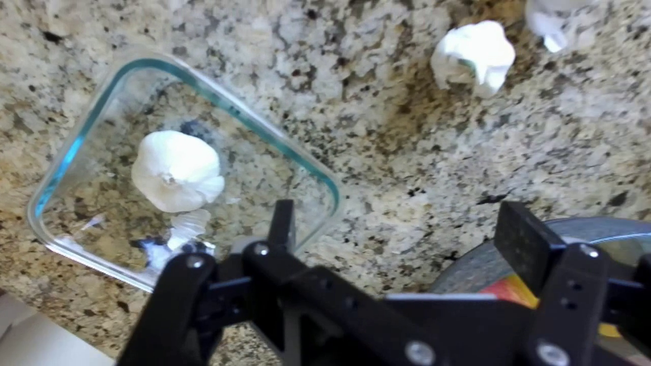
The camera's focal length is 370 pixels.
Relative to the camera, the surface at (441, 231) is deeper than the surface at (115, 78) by 158mm.
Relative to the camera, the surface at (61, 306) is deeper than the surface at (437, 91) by 86mm.
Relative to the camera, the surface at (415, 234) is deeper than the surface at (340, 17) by 109mm.
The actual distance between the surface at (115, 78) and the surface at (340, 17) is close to 143mm.
